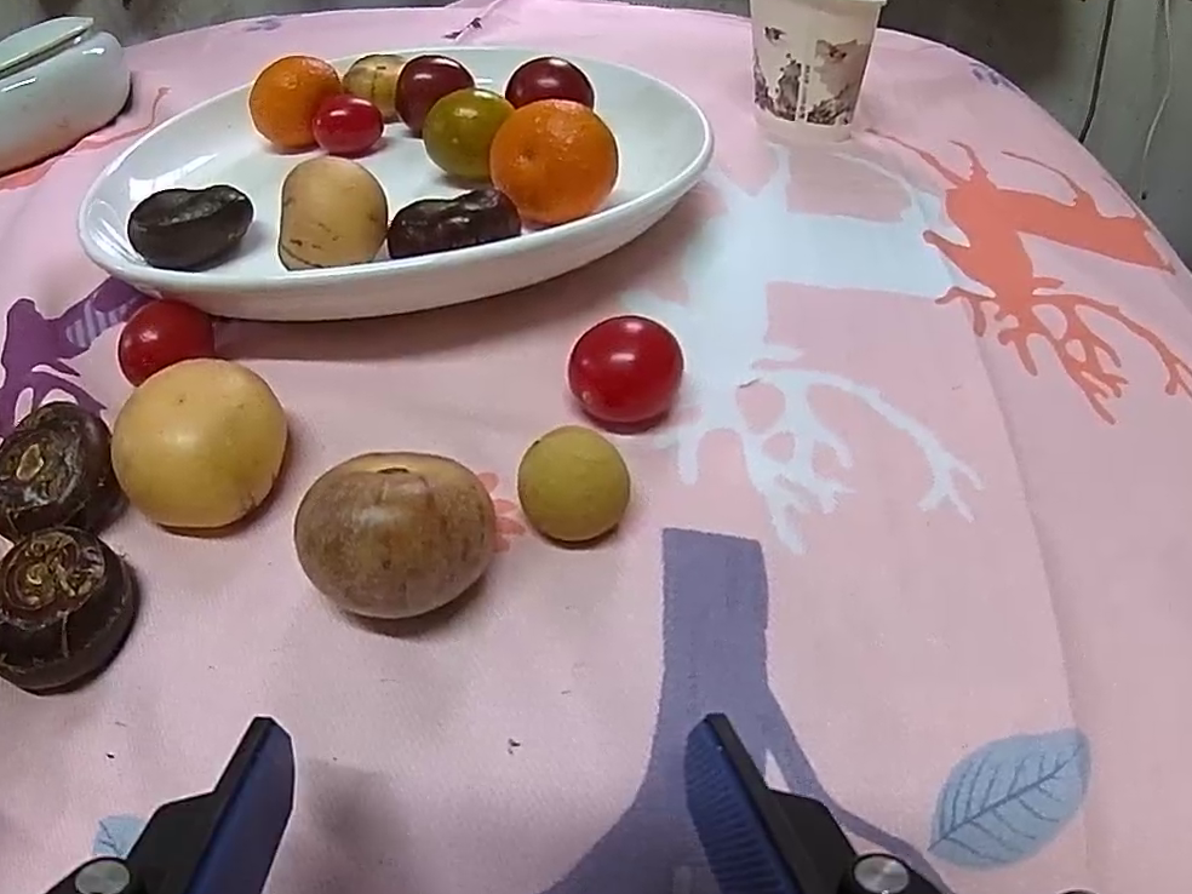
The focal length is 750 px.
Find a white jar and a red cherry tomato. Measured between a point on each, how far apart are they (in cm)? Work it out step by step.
White jar: at (50, 85), depth ≈ 35.5 cm
Red cherry tomato: at (628, 364), depth ≈ 18.2 cm
Gap in the image plane ≈ 41.0 cm
Depth gap = 35.5 - 18.2 = 17.3 cm
Straight-line distance = sqrt(gap in the image plane^2 + depth gap^2) = sqrt(41.0^2 + 17.3^2) = 44.5 cm
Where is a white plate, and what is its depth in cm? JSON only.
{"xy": [211, 145], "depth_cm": 31.2}
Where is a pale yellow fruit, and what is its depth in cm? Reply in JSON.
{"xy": [204, 435], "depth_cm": 16.5}
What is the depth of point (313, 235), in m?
0.20
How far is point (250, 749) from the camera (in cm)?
10.4
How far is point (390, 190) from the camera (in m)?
0.28
